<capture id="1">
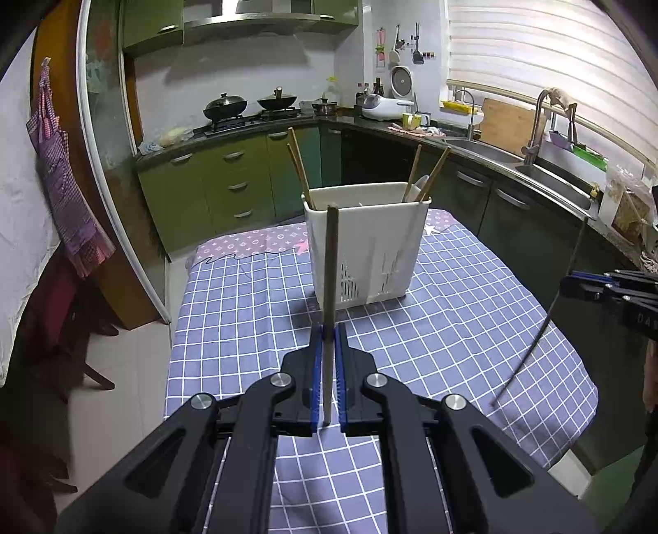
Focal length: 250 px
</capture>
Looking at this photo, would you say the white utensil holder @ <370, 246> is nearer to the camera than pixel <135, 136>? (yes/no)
Yes.

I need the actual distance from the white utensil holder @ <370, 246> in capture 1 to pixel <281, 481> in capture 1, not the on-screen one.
Approximately 0.276 meters.

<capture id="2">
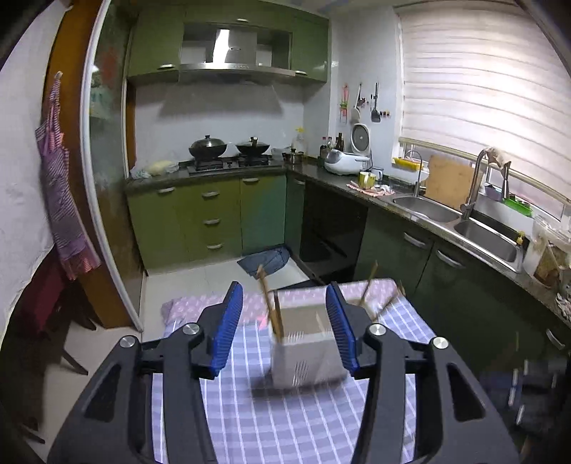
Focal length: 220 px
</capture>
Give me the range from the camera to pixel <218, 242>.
Approximately 1.773 meters.

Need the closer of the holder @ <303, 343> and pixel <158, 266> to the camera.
The holder @ <303, 343>.

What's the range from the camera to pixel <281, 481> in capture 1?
Approximately 0.181 meters.

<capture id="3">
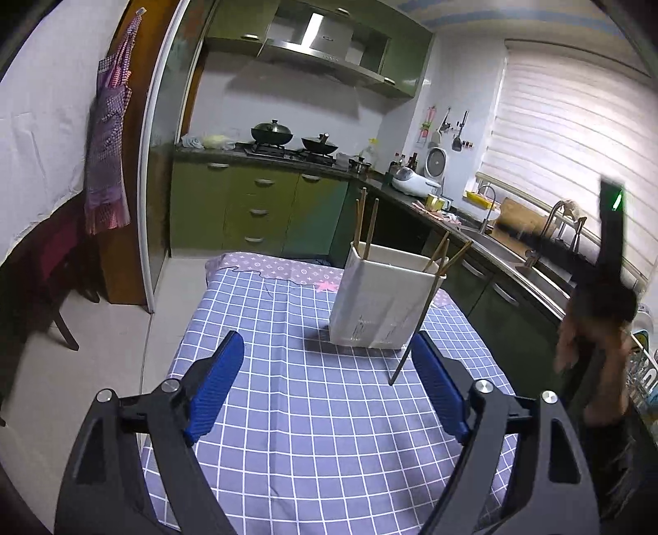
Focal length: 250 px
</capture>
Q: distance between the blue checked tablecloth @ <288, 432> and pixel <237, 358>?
Approximately 0.200 meters.

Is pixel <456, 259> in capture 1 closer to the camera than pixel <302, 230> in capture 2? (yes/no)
Yes.

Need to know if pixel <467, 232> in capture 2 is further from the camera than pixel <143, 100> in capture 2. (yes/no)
No.

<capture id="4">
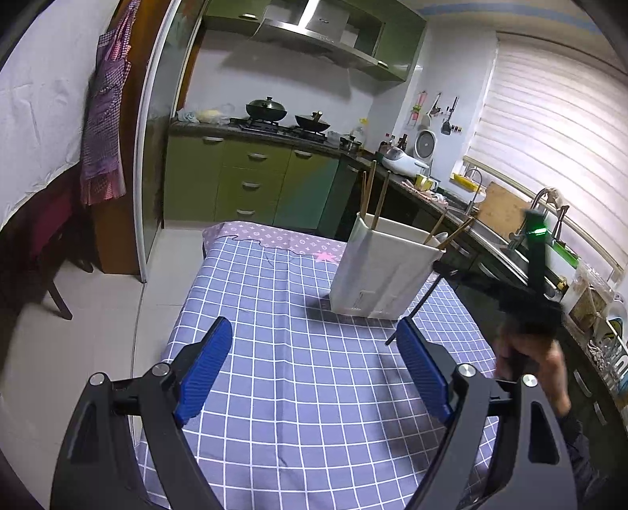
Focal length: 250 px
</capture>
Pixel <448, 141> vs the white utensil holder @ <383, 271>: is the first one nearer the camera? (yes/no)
No.

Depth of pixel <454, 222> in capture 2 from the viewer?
Approximately 0.835 meters.

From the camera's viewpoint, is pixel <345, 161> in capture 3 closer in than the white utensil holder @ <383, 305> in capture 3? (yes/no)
No.

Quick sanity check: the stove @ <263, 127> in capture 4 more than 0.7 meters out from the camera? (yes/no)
Yes.

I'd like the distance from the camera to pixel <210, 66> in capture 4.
Approximately 1.431 meters.

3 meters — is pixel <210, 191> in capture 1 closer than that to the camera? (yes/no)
Yes.

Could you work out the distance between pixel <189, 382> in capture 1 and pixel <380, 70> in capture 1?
Approximately 2.173 meters.

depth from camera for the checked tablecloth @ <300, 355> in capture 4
Approximately 0.306 meters.

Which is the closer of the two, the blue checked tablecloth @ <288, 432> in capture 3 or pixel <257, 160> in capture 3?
The blue checked tablecloth @ <288, 432> in capture 3.

